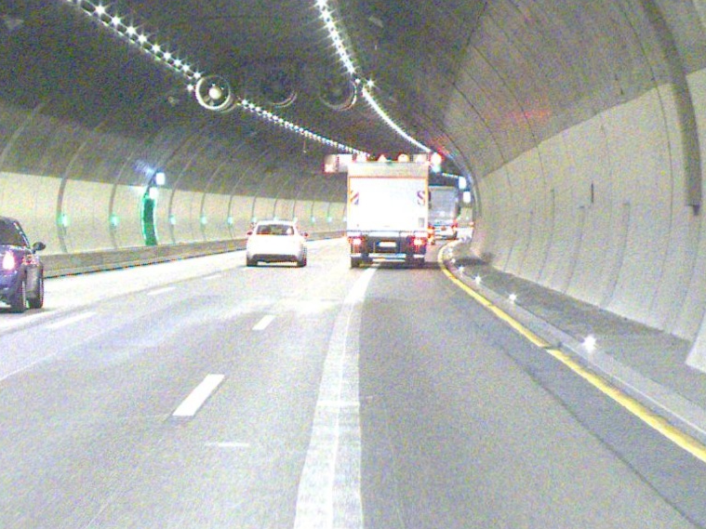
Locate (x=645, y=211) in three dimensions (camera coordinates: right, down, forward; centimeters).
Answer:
(444, -81, 4839)

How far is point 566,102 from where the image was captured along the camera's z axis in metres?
63.0

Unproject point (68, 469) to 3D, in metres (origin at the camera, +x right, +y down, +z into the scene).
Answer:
(-1.66, 1.19, 18.56)

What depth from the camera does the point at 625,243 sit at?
52.2 meters

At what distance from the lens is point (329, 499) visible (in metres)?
16.9

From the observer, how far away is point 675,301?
40.1 m

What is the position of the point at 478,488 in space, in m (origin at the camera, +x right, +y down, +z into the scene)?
(0.70, 1.23, 17.65)

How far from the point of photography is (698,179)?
39844 mm

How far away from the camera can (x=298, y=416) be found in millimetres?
23663

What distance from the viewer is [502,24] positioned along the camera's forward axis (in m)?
65.4

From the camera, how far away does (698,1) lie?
3481 centimetres

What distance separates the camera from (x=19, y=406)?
24125 millimetres
